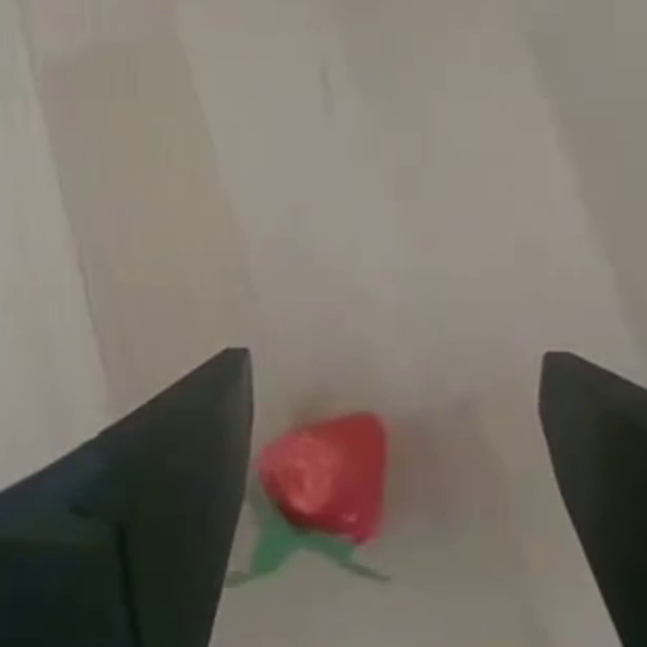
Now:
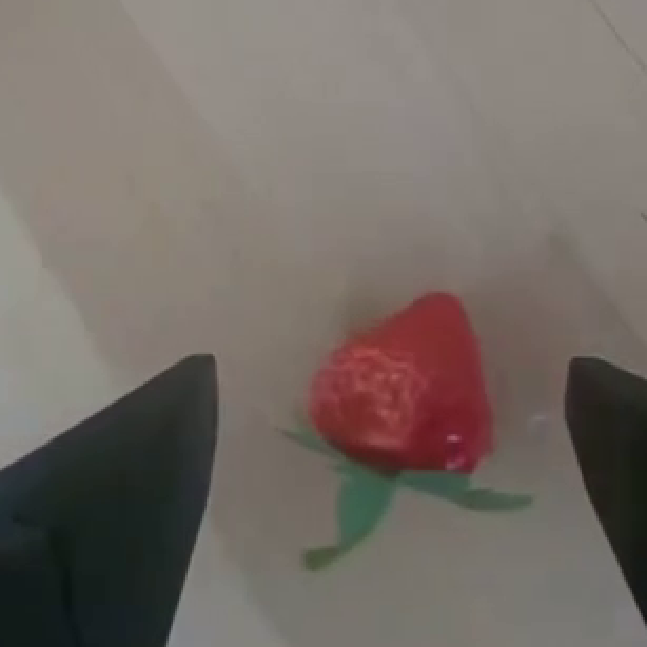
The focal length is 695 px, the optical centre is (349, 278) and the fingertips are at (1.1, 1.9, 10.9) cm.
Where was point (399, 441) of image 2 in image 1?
[315, 509]
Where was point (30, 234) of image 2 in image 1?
[78, 268]
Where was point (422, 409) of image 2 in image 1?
[336, 491]
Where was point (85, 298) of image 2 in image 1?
[105, 329]
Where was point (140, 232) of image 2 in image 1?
[163, 294]
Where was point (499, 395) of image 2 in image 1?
[390, 498]
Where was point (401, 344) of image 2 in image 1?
[335, 441]
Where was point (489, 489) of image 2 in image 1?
[363, 565]
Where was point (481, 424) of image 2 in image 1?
[373, 514]
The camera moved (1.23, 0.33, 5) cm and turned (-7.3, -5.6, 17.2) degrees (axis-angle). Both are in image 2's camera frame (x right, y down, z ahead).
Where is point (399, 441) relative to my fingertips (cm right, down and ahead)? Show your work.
Match in image 1: (315, 509)
Lens distortion: small
Corrected for the turn = (315, 509) rotated by (7.3, 5.6, -17.2) degrees = (437, 406)
Parallax in x = 437 − 399 = 38 px
Pixels from centre = 437 − 349 = 88 px
Depth = (focal length × move right − pixels from centre × move ahead) ÷ parallax = (695 × 1.23 − 88 × 5) ÷ 38 = (854.85 − 440) ÷ 38 = 414.85 ÷ 38 = 10.9 cm
Right of the camera = (x − centre x) × depth ÷ focal length = (399 − 349) × 10.9 ÷ 695 = 0.8 cm
Down from the camera = (y − centre y) × depth ÷ focal length = (441 − 278) × 10.9 ÷ 695 = 2.6 cm
Offset = (right, down, depth) − fingertips = (0.8, 2.6, 10.9) − (1.1, 1.9, 10.9) = (-0.3, 0.7, 0.0) cm
Between the fingers? yes
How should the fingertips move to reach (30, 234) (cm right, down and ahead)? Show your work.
Match in image 1: (78, 268)
Lens distortion: small
Corrected for the turn = (78, 268) rotated by (7.3, 5.6, -17.2) degrees = (148, 251)
Parallax in x = 148 − 30 = 118 px
Pixels from centre = 148 − 349 = -201 px
Depth = (focal length × move right − pixels from centre × move ahead) ÷ parallax = (695 × 1.23 − (-201) × 5) ÷ 118 = (854.85 − (-1005)) ÷ 118 = 1859.85 ÷ 118 = 15.8 cm
Right of the camera = (x − centre x) × depth ÷ focal length = (30 − 349) × 15.8 ÷ 695 = -7.3 cm
Down from the camera = (y − centre y) × depth ÷ focal length = (234 − 278) × 15.8 ÷ 695 = -1.0 cm
Offset = (right, down, depth) − fingertips = (-7.3, -1.0, 15.8) − (1.1, 1.9, 10.9) = (-8.4, -2.9, 4.9) cm
Between the fingers? no
